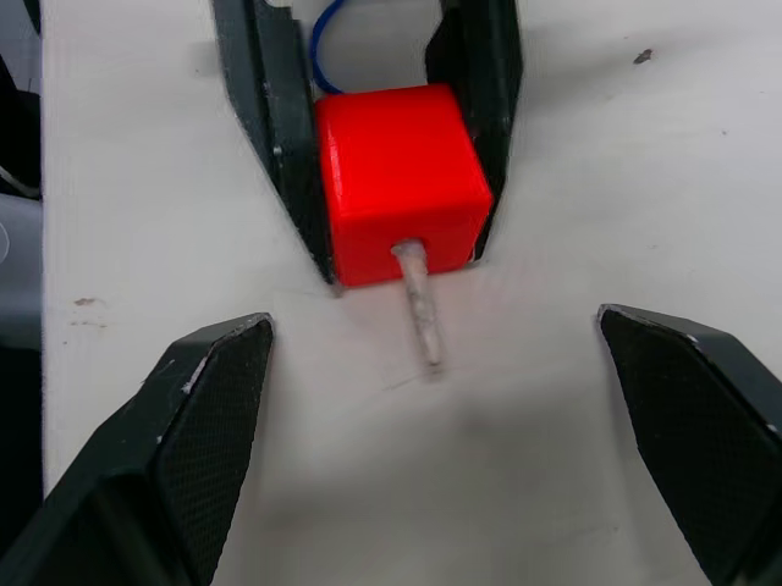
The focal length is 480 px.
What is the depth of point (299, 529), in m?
0.09
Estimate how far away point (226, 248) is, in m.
0.11
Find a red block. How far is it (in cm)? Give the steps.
Pixel: (403, 173)
Endpoints: (325, 193), (481, 172)
Apparent span = √((481 − 325)² + (193 − 172)²) = 157 px
Actual span ≈ 2.9 cm
Depth = focal length × actual span / apparent span = 480 × 2.9 / 157 = 8.9 cm
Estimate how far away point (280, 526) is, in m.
0.09
